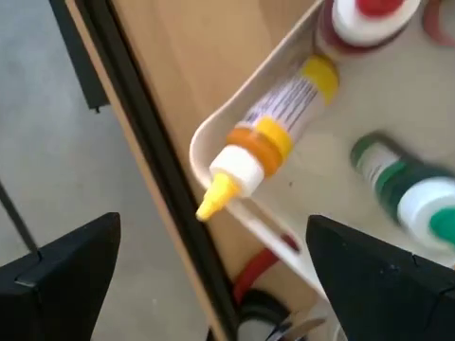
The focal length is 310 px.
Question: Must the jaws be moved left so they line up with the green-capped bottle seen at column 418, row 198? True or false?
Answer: false

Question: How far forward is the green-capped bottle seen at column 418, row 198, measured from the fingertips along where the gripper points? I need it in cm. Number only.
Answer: 2.0

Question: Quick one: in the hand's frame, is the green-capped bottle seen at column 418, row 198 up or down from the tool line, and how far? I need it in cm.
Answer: 0.2 up

